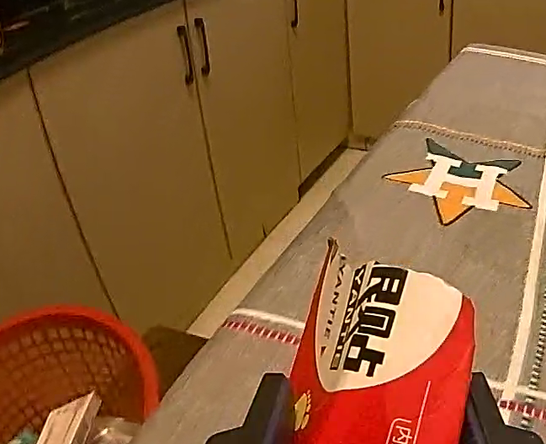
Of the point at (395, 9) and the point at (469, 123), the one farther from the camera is the point at (395, 9).
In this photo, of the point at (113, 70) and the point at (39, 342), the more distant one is the point at (113, 70).
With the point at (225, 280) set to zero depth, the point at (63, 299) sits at -48.6 centimeters.
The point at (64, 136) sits 82.1 centimeters from the camera.
